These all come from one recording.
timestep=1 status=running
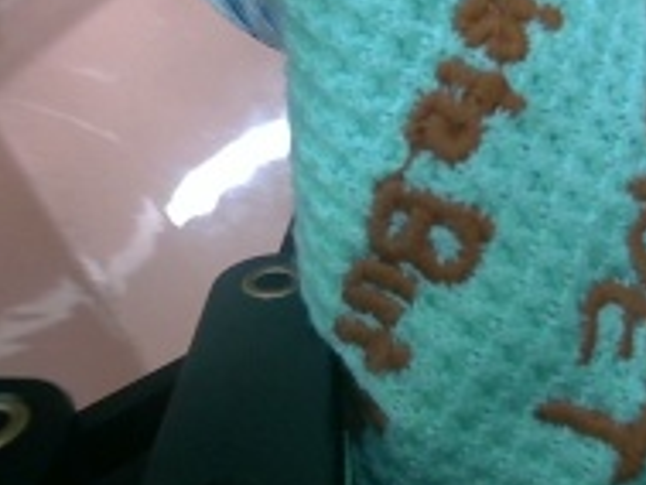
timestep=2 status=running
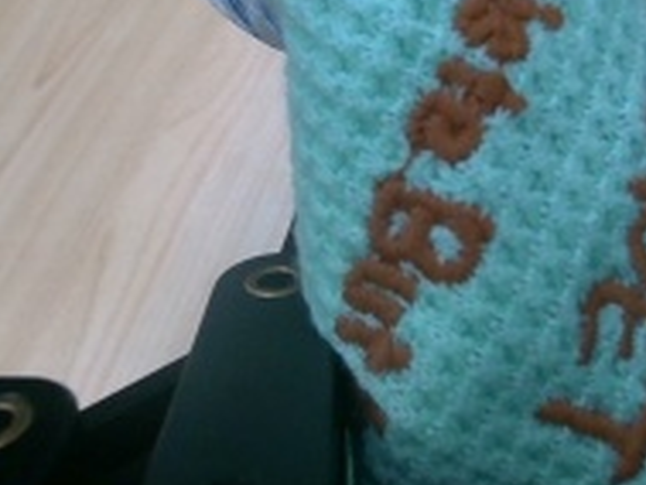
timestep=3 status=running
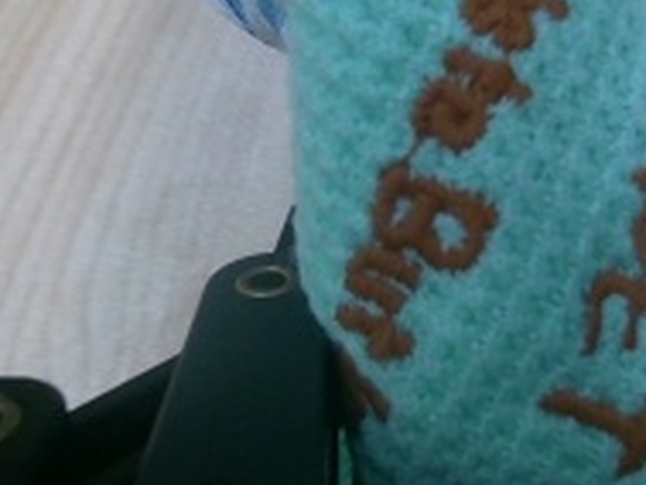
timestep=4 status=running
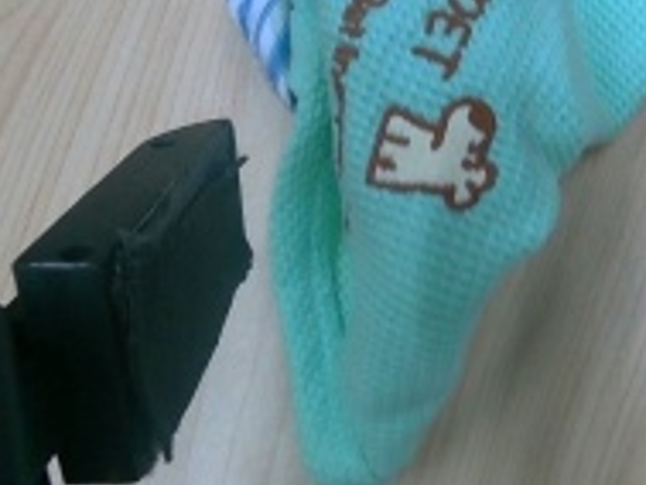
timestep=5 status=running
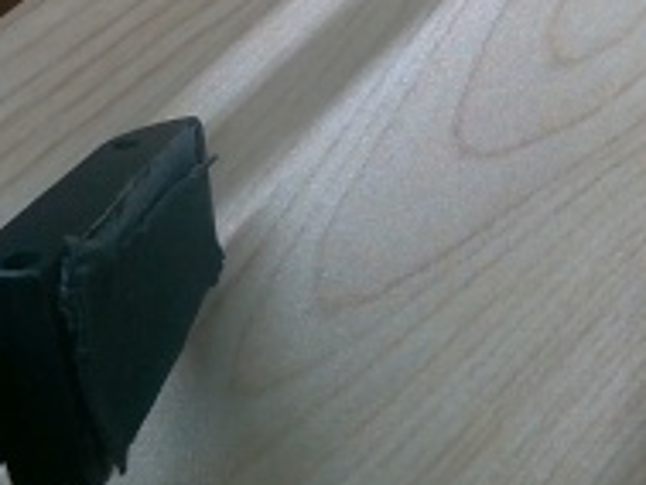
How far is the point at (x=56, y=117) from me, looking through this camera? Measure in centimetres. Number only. 12.6
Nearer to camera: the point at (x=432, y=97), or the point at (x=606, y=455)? point at (x=606, y=455)
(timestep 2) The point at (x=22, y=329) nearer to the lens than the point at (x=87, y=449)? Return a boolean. False
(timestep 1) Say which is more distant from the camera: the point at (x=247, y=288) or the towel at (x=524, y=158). point at (x=247, y=288)
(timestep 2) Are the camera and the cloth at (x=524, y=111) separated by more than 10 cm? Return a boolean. False
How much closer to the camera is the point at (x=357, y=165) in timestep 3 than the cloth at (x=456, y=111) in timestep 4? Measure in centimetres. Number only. 7.0
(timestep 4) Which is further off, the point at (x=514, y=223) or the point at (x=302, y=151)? point at (x=302, y=151)
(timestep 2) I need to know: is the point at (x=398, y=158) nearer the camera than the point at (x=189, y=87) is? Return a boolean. True
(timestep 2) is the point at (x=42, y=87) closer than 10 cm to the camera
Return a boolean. False
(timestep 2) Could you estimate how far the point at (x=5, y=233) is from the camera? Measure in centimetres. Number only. 29.6
